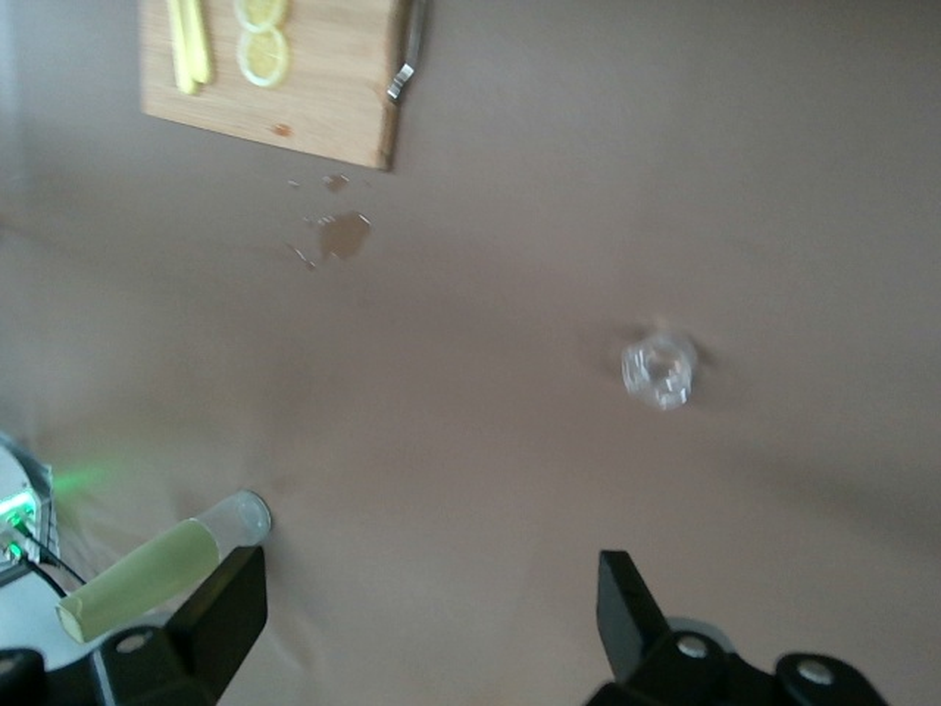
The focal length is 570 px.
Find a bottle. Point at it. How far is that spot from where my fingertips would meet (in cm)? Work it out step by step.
Where the fingertips would meet: at (436, 562), depth ≈ 16.4 cm
Bottle: at (187, 552), depth ≈ 64.5 cm
Ahead = object depth - fingertip depth = 64.5 - 16.4 = 48.1 cm
Right of the fingertips ≈ -31.7 cm
Down from the fingertips ≈ 16.5 cm
Distance = √(ahead² + right² + down²) = √(48.1² + (-31.7)² + 16.5²) = 59.9 cm
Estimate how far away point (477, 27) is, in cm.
47.1
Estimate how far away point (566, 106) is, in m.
0.453
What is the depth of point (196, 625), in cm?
11.3
